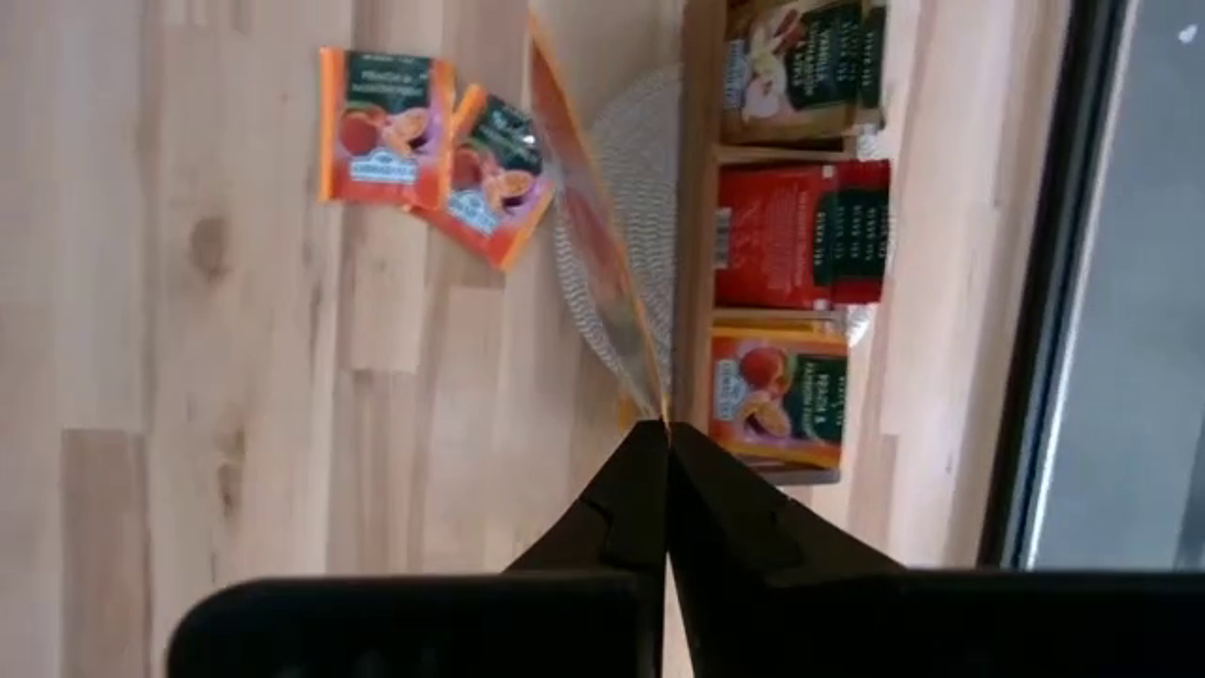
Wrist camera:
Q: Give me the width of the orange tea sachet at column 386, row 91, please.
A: About 0.063 m.
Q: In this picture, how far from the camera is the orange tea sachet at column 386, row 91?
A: About 0.311 m.
